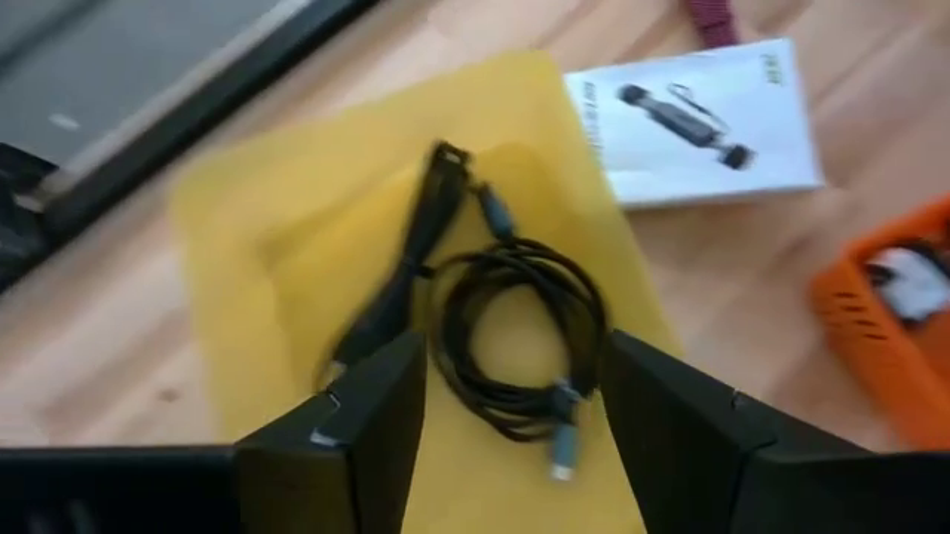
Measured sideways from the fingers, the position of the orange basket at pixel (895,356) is 0.171 metres to the right.
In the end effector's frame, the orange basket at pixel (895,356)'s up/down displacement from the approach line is 0.050 metres down.
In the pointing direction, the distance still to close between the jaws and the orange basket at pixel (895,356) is 0.086 metres.
